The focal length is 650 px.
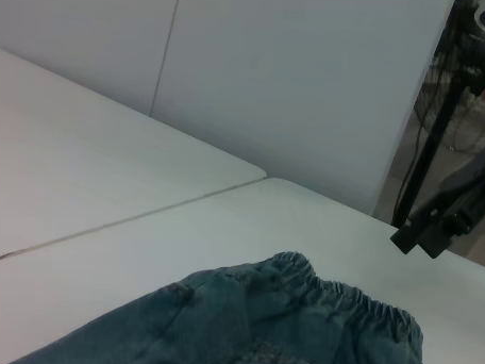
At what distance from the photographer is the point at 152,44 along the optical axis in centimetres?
100.6

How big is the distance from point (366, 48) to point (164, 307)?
547 mm

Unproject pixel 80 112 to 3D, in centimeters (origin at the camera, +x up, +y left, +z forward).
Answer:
(9.8, 22.8, 92.5)

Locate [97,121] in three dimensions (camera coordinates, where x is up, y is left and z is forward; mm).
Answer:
(83, 200, 908)

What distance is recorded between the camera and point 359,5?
863mm

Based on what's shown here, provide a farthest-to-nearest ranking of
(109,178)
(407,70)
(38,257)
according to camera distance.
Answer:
(407,70), (109,178), (38,257)

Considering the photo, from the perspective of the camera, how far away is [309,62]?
90.2cm

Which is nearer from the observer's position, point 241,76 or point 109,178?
point 109,178

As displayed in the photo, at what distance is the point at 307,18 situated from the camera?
2.933ft

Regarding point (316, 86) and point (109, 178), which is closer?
point (109, 178)

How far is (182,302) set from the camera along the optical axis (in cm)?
44.3

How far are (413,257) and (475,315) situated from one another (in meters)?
0.120

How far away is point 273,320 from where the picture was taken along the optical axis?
0.462 m

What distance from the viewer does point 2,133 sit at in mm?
758

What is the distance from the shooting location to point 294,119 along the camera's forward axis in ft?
3.030

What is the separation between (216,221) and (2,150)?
0.241 m

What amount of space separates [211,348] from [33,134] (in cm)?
45.7

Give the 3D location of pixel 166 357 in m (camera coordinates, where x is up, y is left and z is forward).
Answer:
(-0.110, 0.048, 0.408)

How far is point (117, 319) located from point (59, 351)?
0.147 ft

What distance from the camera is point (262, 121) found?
945 millimetres

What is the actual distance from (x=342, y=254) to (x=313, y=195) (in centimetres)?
17.9

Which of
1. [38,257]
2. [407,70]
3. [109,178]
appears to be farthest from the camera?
[407,70]

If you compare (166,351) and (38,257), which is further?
(38,257)
